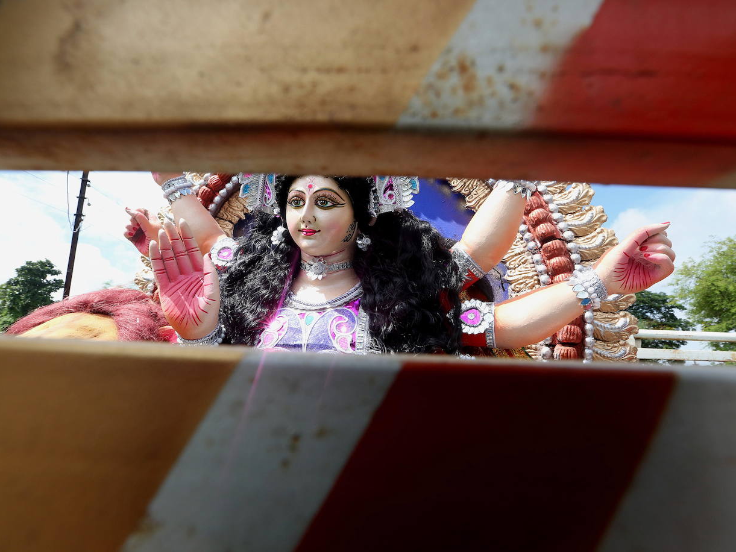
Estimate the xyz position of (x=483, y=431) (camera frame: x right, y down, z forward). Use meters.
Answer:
(0.06, 0.08, 0.24)

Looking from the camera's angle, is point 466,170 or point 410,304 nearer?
point 466,170

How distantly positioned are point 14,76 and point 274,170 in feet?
0.44

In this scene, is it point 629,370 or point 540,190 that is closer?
point 629,370

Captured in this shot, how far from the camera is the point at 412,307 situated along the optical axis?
1263mm

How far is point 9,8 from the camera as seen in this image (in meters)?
0.23

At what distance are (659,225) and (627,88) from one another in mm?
1103

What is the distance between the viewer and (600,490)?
9.1 inches

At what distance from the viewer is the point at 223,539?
0.24 m

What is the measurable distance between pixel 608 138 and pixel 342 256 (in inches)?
45.6

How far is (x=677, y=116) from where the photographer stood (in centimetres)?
22

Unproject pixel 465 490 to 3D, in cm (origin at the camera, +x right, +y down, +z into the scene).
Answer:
(5, 11, 23)

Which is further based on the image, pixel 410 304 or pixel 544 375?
pixel 410 304

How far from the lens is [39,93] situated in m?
0.23

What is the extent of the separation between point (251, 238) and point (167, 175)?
1.14ft

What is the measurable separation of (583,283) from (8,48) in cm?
126

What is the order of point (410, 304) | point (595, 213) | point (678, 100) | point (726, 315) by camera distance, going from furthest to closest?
point (726, 315)
point (595, 213)
point (410, 304)
point (678, 100)

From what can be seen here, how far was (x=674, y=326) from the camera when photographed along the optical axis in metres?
15.4

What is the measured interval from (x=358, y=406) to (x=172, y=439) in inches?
3.9

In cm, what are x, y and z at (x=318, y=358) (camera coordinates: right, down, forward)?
(-3, 5, 25)

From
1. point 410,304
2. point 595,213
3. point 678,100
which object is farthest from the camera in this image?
point 595,213

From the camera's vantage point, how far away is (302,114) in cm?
22

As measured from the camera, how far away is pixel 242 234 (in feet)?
5.74
